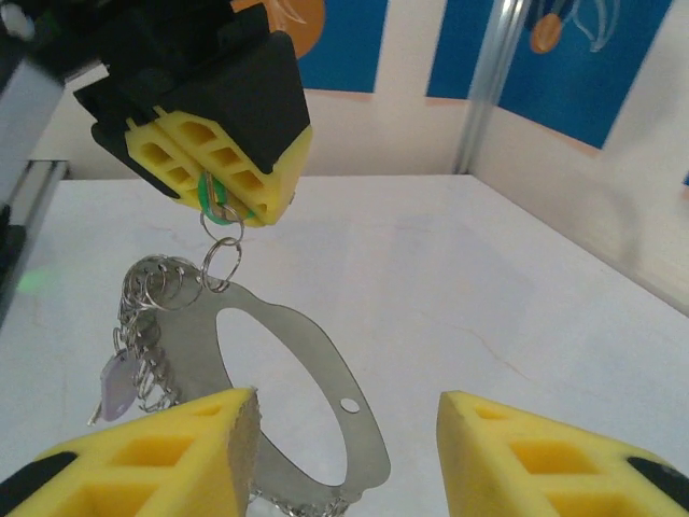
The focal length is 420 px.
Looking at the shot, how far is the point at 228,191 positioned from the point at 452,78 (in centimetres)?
74.7

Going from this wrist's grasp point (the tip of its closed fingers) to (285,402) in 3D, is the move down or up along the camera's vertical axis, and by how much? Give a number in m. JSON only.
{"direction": "down", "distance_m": 0.076}

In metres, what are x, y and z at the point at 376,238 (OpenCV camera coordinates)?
(0.045, -0.026, 0.561)

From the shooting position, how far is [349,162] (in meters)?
0.80

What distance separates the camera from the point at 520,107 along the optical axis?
2.489 ft

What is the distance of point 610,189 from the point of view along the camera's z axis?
616 millimetres

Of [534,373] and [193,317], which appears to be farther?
[534,373]

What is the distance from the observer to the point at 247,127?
0.428 feet

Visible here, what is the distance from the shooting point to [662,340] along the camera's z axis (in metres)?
0.46

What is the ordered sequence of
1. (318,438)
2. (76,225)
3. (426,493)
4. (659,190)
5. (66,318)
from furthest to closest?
(659,190)
(76,225)
(66,318)
(318,438)
(426,493)

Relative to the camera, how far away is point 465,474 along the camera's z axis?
0.246ft

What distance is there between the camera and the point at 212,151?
5.45 inches

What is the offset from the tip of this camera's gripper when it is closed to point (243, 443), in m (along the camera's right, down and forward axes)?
(-0.021, 0.003, -0.011)

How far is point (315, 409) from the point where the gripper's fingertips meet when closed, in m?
0.24

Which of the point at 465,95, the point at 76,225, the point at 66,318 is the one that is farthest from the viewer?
the point at 465,95

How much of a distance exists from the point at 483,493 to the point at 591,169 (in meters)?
0.70

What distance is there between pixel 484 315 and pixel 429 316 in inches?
2.56

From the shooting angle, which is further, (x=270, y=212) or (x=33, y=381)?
(x=33, y=381)

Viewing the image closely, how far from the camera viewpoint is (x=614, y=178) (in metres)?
0.61

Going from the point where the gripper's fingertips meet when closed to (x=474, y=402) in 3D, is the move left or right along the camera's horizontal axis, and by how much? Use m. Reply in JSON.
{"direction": "right", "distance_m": 0.025}

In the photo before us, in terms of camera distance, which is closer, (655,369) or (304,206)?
(655,369)

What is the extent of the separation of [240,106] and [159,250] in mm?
383

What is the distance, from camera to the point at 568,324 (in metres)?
0.46

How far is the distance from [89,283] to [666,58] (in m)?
0.73

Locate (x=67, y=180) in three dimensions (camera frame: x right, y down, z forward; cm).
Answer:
(-40.4, -11.5, 61.6)

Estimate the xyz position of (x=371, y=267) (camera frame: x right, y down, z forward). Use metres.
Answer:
(0.035, 0.011, 0.500)
